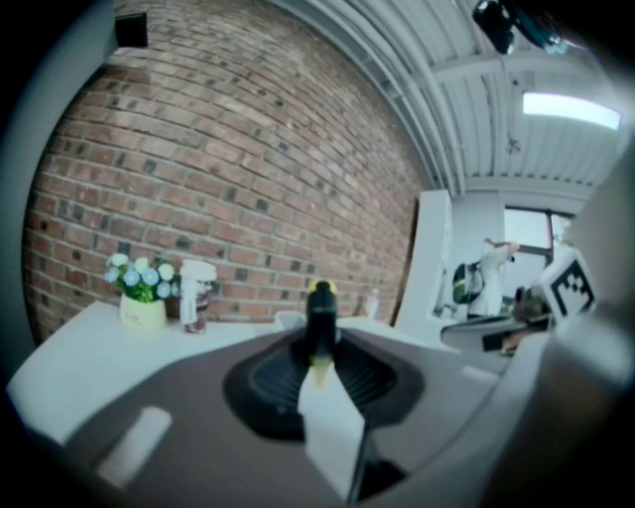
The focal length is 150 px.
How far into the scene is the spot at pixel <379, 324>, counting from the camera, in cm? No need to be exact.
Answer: Roughly 75 cm
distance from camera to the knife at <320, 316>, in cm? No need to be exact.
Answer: Roughly 7 cm
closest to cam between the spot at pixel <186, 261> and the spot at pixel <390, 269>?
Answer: The spot at pixel <186, 261>
